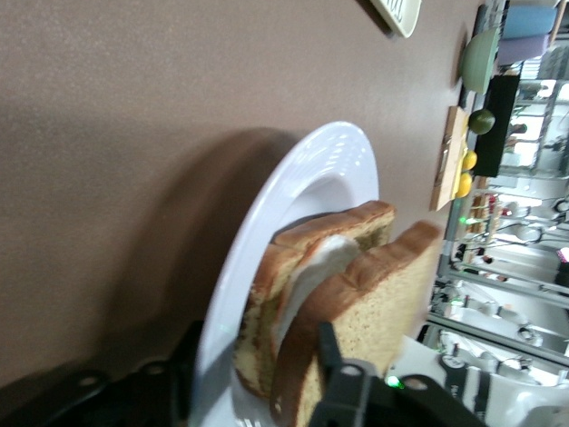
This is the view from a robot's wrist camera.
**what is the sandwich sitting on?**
the sandwich is on a plate.

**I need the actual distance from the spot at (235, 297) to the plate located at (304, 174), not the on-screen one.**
2.7 inches

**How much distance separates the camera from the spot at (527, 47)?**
36.6 inches

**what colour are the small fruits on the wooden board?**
they are yellow.

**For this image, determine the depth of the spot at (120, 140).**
4.7 inches

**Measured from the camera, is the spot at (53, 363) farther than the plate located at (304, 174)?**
no

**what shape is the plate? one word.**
round

